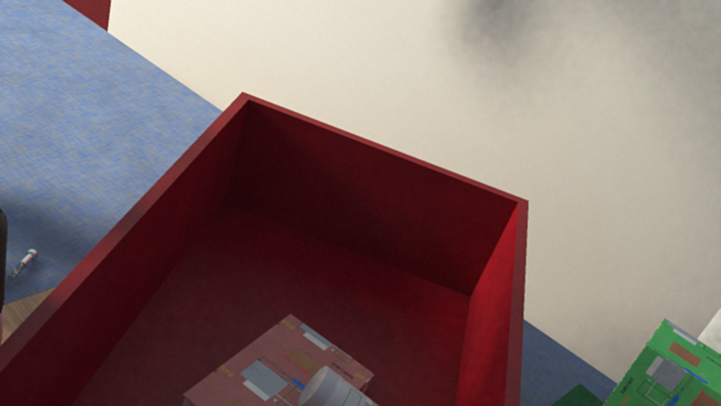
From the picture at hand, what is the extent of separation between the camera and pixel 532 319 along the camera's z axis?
3.989 ft

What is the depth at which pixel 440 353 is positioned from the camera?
936 mm

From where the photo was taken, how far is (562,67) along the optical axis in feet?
3.479

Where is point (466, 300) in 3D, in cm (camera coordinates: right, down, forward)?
(14.7, 13.5, 104.1)

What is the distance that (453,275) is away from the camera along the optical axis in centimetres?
103.7

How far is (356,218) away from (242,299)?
0.203m

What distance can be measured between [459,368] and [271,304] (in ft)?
0.801

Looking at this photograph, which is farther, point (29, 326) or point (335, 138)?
point (335, 138)

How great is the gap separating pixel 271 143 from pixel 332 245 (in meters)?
0.169

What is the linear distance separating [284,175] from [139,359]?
331 mm

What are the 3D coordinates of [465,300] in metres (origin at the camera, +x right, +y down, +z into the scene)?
(0.146, 0.135, 1.040)

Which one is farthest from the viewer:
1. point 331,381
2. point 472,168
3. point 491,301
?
point 472,168

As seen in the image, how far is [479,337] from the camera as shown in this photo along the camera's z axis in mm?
875

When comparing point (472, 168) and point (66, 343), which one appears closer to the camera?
point (66, 343)

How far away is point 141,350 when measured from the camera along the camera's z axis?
80.0 centimetres

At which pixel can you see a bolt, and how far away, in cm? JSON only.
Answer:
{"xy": [23, 263], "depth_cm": 84.2}

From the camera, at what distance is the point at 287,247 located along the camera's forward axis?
3.339 ft

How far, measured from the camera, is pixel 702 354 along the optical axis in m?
0.708
